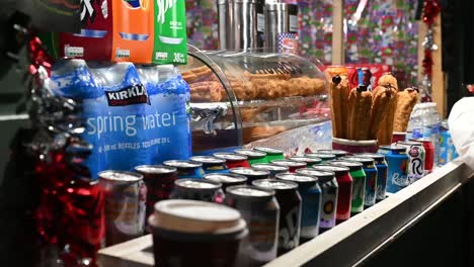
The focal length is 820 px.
- Depth reading at the kirkland spring water pack located at [129, 112]? Spell it out.
- One hundred fifty-seven centimetres
- How wide do my fingers need to spread to hold the silver soda can located at [123, 205]? Spell it out.
- Seven centimetres
- From this vantage point, how far off is the soda can located at [286, 211]? Spell it out.
- One hundred thirty-eight centimetres
- What's the end-to-end length of the blue soda can located at [308, 203]? Spell it out.
- Twelve centimetres
- I'm curious how wide the kirkland spring water pack located at [129, 112] is. Spell it out.
- Thirty centimetres
- Looking at this photo, is the green soda can located at [357, 183] or the silver soda can located at [123, 205] farther from where the picture was taken?
- The green soda can
